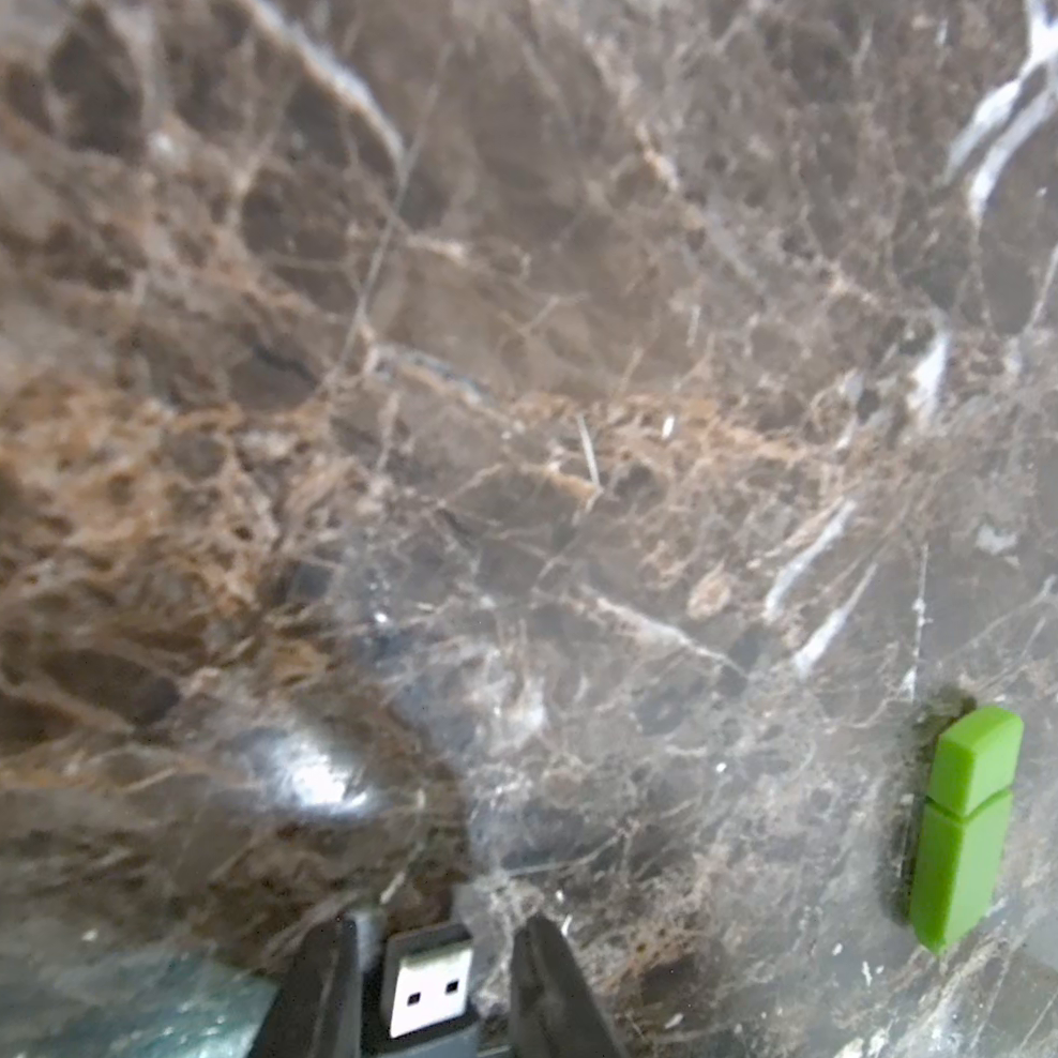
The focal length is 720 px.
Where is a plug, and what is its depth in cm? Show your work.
Position in the image: (427, 962)
Edges: (416, 932), (436, 1025)
Span in the image = √((436 − 416)² + (1025 − 932)²) = 95 px
True span ≈ 1.4 cm
Distance from the camera = focal length × true span / span in the image = 720 × 1.4 / 95 = 10.6 cm
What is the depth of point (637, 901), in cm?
12.5
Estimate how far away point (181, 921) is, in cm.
8.5
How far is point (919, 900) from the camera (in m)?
0.172
